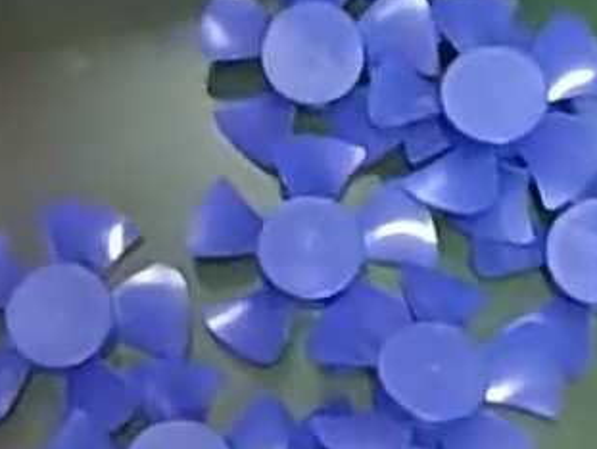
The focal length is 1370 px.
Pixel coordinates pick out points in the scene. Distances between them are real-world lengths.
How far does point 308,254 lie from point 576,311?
0.264ft

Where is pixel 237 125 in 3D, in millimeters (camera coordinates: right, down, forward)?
(-19, -31, 430)

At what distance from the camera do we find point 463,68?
409 millimetres

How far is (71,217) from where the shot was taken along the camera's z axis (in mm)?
414

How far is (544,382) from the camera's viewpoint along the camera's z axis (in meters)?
0.393

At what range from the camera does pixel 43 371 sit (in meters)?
0.404

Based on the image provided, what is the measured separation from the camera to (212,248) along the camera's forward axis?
16.15 inches

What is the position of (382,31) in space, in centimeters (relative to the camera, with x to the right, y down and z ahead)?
(2.6, -5.9, 42.1)

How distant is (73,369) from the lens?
1.315ft

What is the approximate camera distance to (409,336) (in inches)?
15.34

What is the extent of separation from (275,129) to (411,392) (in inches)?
3.81

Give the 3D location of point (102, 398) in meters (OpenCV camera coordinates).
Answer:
(-0.057, 0.051, 0.399)

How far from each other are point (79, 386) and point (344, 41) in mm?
131

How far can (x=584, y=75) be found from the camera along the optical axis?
1.362ft

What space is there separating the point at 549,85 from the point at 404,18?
0.049 m

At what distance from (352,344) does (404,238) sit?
43 millimetres

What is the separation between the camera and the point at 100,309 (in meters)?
0.406
